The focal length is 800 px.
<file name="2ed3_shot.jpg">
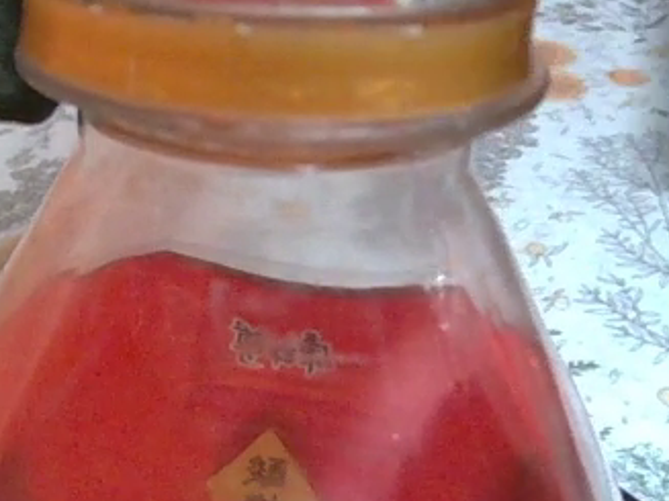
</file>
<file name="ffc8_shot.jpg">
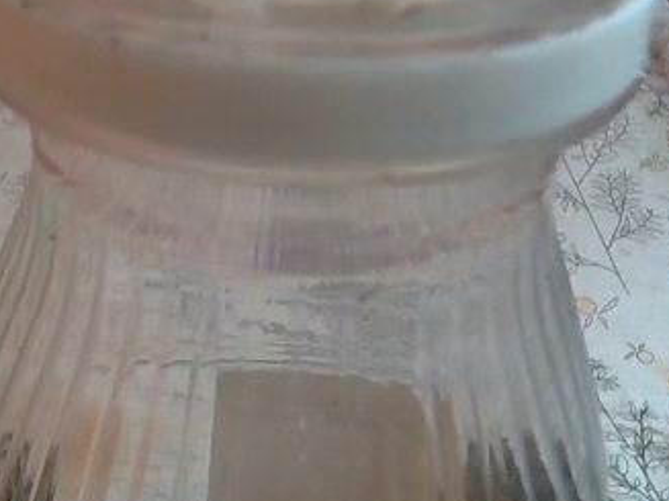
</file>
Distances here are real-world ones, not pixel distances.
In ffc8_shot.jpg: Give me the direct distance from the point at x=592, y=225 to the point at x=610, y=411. The distance separating the point at x=592, y=225 and the point at x=610, y=411 is roughly 4 inches.
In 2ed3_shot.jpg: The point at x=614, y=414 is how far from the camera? The camera is separated from the point at x=614, y=414 by 11 inches.
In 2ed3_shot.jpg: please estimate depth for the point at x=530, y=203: The point at x=530, y=203 is at a depth of 15 inches.
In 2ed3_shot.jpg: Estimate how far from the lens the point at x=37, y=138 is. The range from the camera to the point at x=37, y=138 is 19 inches.
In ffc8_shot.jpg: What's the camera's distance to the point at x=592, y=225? The camera is separated from the point at x=592, y=225 by 13 inches.
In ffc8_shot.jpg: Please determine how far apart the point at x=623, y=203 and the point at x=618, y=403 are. The distance of the point at x=623, y=203 from the point at x=618, y=403 is about 4 inches.
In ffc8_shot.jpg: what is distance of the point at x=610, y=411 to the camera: The distance between the lens and the point at x=610, y=411 is 10 inches.
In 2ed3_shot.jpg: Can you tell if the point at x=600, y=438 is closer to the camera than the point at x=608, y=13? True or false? True.
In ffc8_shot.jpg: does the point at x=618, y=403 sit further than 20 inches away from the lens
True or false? False.
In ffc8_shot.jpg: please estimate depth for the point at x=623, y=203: The distance between the lens and the point at x=623, y=203 is 14 inches.
